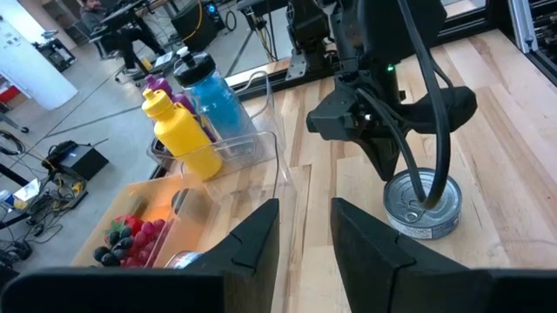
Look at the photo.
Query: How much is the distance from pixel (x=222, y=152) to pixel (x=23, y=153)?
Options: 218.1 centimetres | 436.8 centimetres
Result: 436.8 centimetres
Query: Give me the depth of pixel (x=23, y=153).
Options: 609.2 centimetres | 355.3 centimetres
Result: 355.3 centimetres
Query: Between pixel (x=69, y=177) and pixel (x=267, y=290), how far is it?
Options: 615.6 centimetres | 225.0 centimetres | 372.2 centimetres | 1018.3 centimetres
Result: 372.2 centimetres
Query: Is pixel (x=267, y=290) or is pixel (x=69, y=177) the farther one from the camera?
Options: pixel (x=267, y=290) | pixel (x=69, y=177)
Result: pixel (x=69, y=177)
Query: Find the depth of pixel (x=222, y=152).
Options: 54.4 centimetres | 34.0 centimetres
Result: 54.4 centimetres
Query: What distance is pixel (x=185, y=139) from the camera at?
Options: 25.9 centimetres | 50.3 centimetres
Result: 50.3 centimetres
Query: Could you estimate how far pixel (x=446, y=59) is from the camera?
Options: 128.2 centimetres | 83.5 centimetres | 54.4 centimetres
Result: 54.4 centimetres
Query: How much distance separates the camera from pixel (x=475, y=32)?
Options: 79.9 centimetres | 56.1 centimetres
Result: 56.1 centimetres
